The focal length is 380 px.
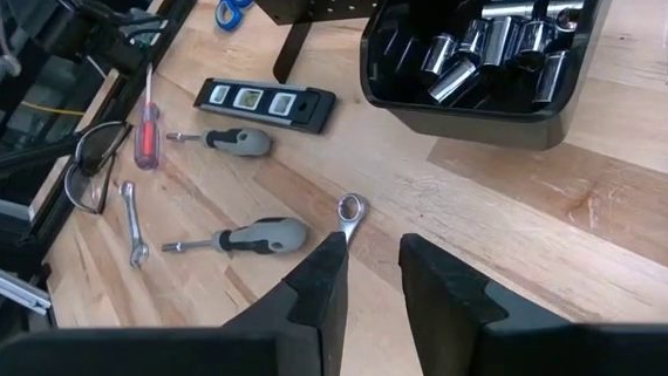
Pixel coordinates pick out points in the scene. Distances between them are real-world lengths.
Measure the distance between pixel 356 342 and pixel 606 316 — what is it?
0.479 ft

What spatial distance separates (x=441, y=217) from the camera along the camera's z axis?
0.25 metres

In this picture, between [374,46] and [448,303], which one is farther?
[374,46]

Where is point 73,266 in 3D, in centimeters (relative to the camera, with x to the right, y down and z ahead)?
(-37.6, 11.3, 55.4)

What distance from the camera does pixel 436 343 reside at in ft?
0.26

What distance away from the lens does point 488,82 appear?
209mm

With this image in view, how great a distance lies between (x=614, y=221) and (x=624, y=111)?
6.5cm

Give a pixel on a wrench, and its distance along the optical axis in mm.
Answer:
(136, 224), 484 mm

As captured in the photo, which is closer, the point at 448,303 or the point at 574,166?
the point at 448,303

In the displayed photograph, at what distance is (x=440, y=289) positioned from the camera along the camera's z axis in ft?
0.24

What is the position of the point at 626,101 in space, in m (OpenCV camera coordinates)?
(0.166, -0.049, 0.211)

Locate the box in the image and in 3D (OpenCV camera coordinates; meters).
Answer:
[489,82], at (0.086, -0.059, 0.209)

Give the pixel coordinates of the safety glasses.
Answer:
(94, 163)

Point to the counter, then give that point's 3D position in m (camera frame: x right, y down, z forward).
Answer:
[617, 205], at (0.150, 0.009, 0.198)

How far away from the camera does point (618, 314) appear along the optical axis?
183mm

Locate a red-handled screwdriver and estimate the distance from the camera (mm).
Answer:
(145, 135), 503 mm

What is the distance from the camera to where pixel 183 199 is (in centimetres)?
44.1

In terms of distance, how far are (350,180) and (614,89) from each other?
18.3cm

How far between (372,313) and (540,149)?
148 mm

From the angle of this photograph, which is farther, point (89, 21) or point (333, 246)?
point (89, 21)

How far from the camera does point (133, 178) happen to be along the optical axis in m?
0.53

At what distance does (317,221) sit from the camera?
31.4 centimetres
